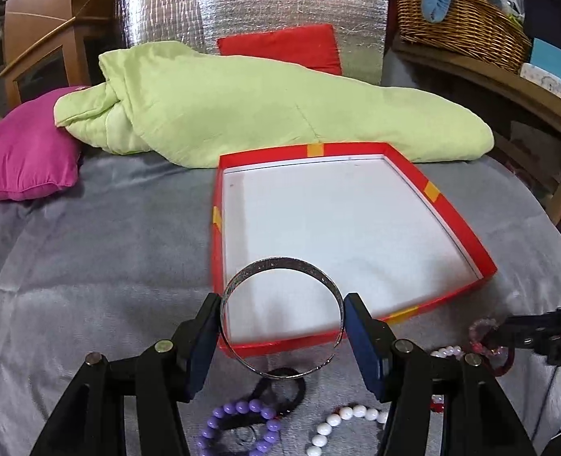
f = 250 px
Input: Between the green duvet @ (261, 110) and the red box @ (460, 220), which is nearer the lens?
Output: The red box
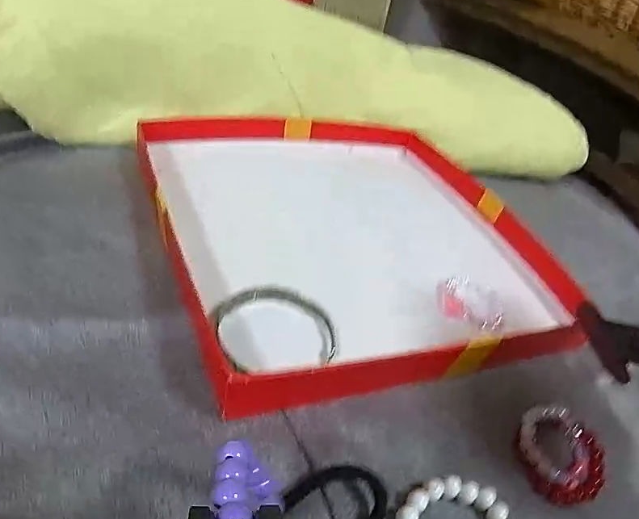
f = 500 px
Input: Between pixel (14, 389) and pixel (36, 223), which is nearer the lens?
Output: Pixel (14, 389)
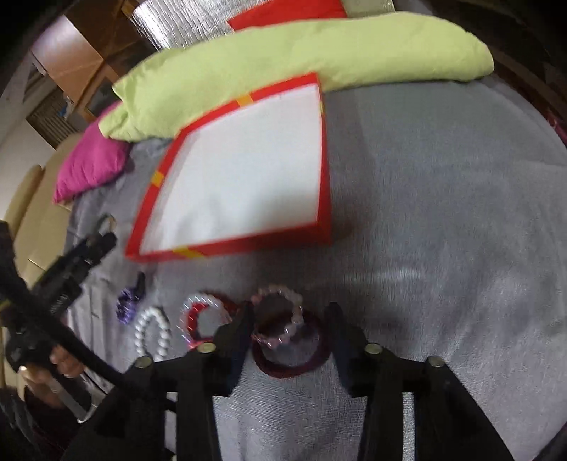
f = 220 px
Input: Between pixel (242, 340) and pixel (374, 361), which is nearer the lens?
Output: Pixel (374, 361)
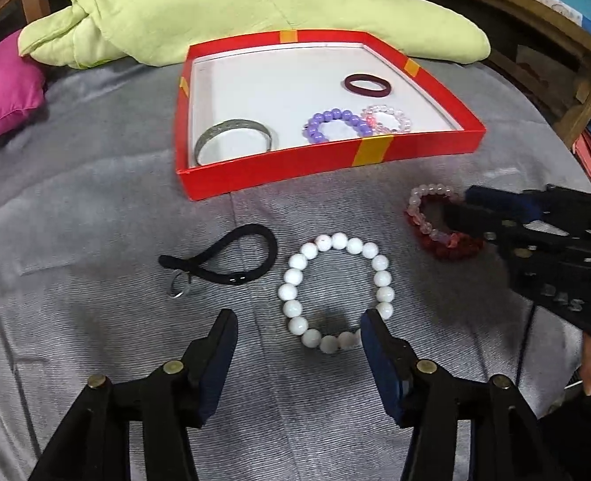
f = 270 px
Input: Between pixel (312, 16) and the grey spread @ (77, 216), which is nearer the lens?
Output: The grey spread @ (77, 216)
